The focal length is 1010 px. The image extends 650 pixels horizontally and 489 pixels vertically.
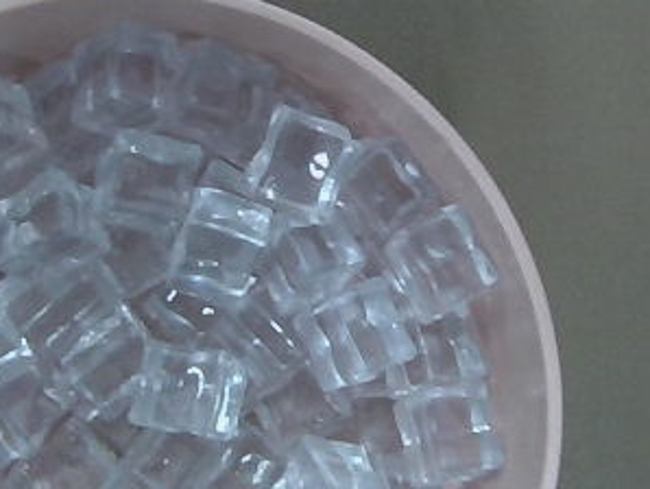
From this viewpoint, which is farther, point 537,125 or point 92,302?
point 537,125

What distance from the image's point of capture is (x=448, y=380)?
0.27 meters

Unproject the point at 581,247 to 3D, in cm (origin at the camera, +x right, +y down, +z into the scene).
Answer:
(8.4, 0.1, 32.5)

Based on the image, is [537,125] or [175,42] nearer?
[175,42]

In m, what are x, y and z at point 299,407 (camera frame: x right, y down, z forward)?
(-0.007, 0.045, 0.282)

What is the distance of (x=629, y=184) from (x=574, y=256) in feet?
0.10

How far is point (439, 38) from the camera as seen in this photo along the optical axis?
1.056ft

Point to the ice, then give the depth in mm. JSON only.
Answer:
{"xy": [177, 370], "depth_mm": 285}

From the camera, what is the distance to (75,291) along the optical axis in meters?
0.28

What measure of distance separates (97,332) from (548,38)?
0.17m

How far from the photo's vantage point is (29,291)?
279mm

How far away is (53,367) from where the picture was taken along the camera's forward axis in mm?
285

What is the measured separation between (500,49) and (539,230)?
60mm

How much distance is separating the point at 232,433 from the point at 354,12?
0.14 m

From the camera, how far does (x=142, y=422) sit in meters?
0.28

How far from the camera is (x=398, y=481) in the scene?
0.28 meters

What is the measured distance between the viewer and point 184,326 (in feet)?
0.94
